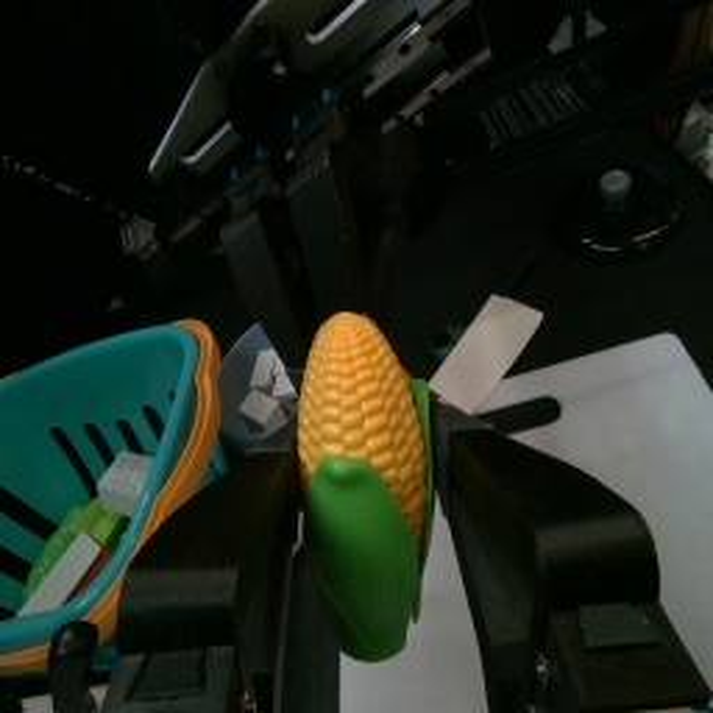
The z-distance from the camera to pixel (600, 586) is 0.072 m.
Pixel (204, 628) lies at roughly 0.070 m from the camera.
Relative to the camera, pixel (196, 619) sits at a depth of 0.070 m.
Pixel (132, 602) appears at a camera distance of 0.070 m.
